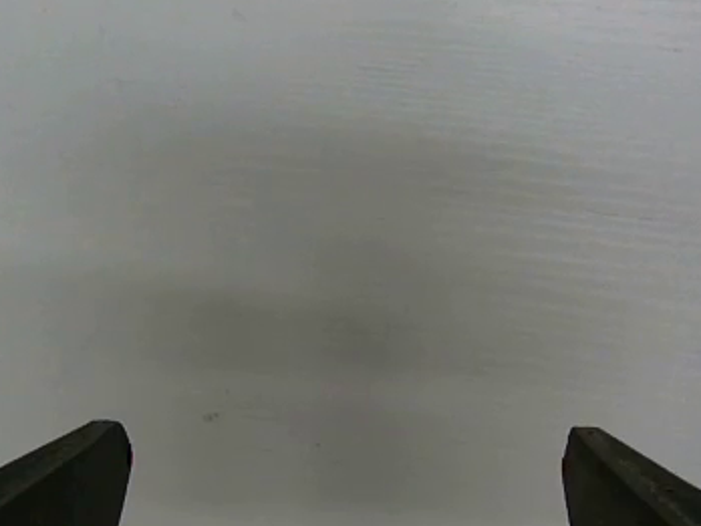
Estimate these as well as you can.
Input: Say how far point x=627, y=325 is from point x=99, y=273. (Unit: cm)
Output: About 17.0 cm.
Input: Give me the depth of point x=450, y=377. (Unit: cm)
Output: About 26.1 cm.
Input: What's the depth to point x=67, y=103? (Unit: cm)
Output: About 23.9 cm.
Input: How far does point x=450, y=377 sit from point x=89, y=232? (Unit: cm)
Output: About 12.5 cm.
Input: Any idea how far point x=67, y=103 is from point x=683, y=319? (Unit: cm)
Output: About 19.9 cm.
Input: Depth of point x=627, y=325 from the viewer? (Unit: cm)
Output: About 25.0 cm.
